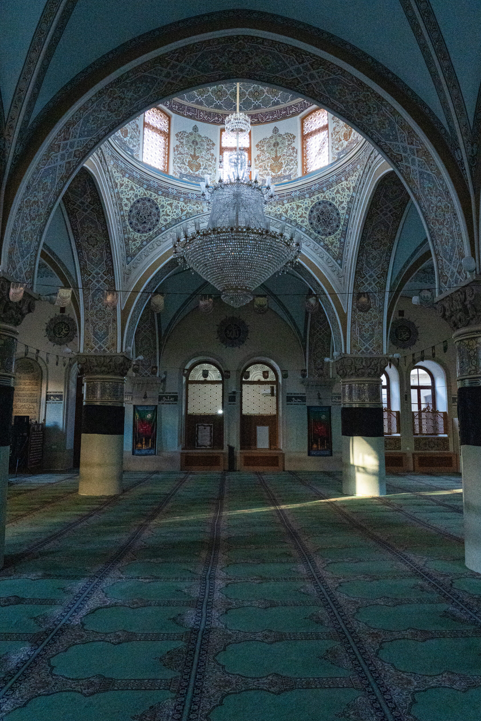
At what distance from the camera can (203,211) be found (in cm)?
933

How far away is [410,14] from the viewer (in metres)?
3.96

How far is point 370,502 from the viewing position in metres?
7.73

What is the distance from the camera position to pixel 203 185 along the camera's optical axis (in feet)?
23.0

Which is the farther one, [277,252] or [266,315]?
[266,315]

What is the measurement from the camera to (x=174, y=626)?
115 inches

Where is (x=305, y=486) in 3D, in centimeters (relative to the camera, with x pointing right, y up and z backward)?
(129, -251, -983)

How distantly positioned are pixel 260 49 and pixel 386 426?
1034 cm

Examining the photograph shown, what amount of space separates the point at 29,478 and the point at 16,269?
8.10 metres

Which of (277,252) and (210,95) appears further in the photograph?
(210,95)

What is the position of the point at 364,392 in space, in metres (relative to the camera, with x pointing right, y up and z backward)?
(2.18, -0.56, -8.68)

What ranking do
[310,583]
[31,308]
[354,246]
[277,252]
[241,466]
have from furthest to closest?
[241,466]
[354,246]
[277,252]
[31,308]
[310,583]

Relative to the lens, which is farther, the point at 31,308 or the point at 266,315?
the point at 266,315

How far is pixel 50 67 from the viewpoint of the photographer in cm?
422

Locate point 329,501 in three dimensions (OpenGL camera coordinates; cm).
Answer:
(142, -223, -784)

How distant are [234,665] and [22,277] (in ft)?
11.9

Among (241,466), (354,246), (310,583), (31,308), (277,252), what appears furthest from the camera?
(241,466)

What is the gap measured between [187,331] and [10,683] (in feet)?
38.3

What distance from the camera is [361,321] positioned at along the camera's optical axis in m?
8.84

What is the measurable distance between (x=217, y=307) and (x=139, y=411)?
139 inches

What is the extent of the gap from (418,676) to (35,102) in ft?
16.4

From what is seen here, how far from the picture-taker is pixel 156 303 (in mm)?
7570

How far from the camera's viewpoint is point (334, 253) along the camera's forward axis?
354 inches
